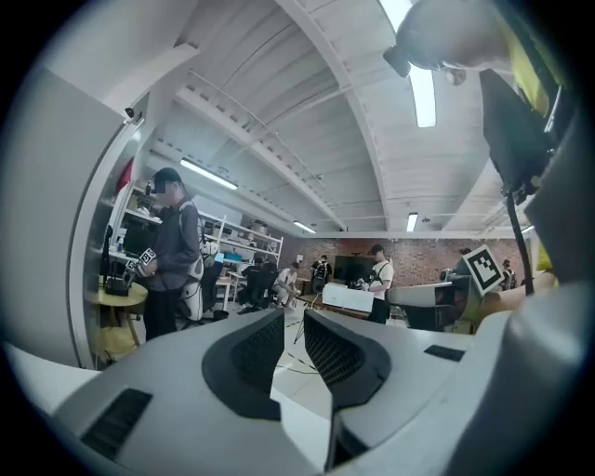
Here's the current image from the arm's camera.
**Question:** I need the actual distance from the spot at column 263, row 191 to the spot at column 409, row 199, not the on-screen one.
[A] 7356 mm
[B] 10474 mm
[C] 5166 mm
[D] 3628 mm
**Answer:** D

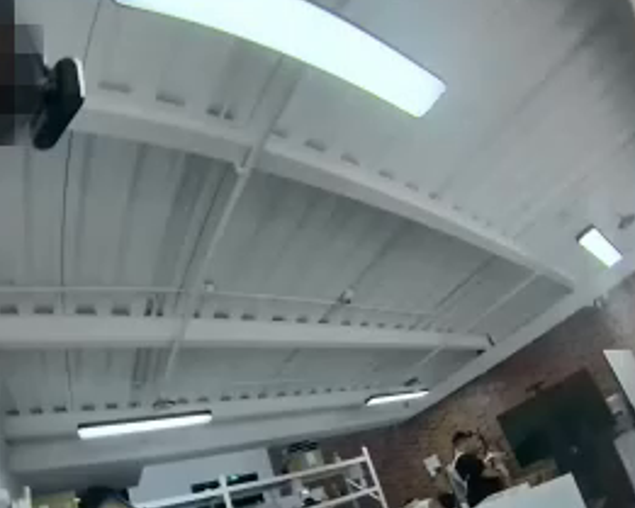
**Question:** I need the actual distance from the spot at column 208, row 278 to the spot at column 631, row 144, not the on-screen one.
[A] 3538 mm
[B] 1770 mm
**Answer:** A

